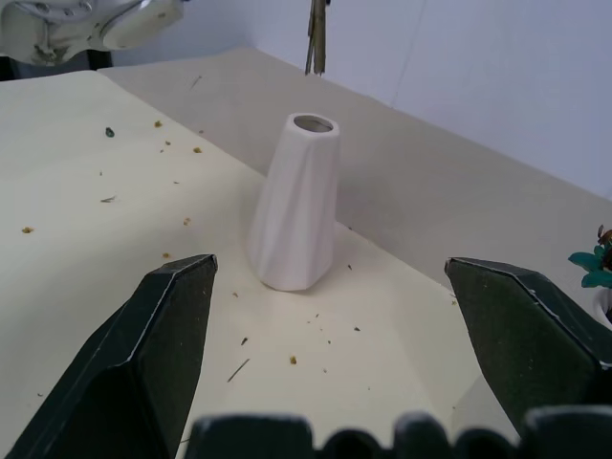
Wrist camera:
Operator: Quick one: depth of the cone vase at <295, 205>?
Robot: 29.2 cm
Operator: What's the depth of the surface at <178, 316> in this frame?
Robot: 7.4 cm
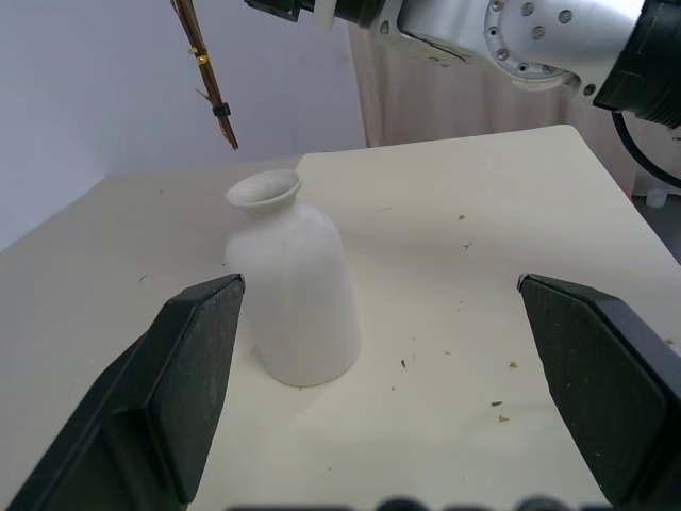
Operator: Quick one: depth of the surface at <272, 213>?
Robot: 24.5 cm
Operator: What's the depth of the surface at <216, 284> in this frame?
Robot: 9.3 cm
